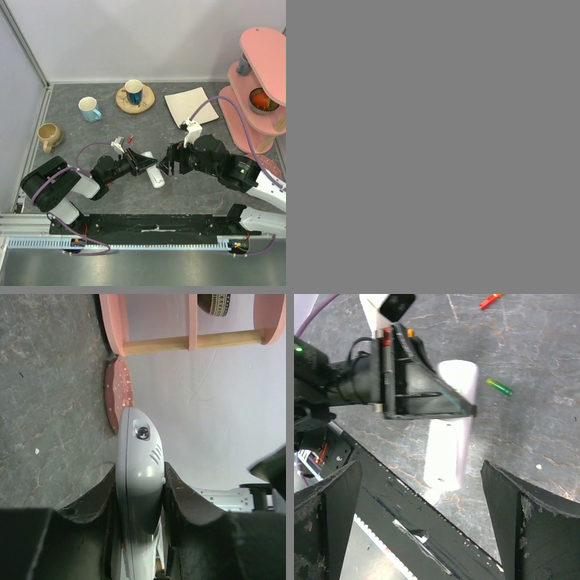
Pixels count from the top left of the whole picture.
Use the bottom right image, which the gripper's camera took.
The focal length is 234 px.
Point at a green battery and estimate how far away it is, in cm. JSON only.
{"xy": [498, 387], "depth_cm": 35.2}
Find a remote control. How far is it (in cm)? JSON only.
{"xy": [446, 455], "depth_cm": 24.5}
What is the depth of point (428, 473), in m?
0.257
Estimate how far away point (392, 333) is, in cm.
23.8
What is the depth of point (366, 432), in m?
0.472
